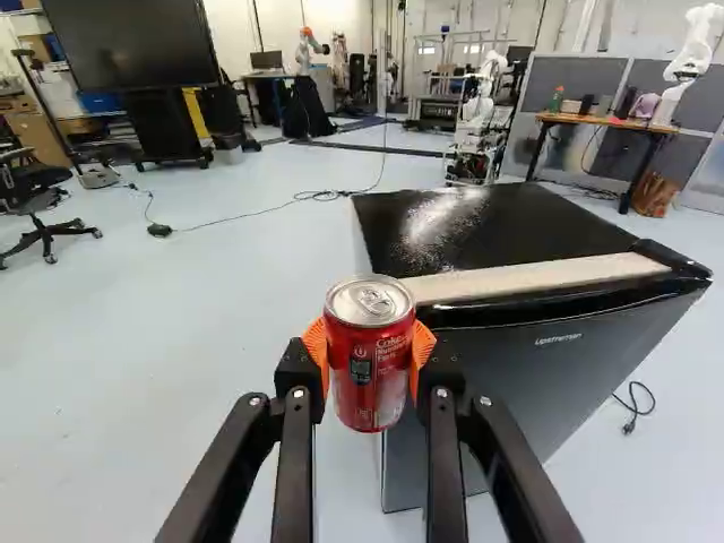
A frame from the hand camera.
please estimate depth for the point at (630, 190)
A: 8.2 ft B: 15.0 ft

A

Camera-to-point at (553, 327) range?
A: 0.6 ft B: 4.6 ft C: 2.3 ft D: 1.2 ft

D

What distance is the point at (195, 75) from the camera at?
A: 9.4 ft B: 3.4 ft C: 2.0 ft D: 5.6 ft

A

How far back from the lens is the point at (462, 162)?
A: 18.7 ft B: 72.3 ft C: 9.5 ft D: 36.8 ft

C

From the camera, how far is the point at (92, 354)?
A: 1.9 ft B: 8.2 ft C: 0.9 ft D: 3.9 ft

D

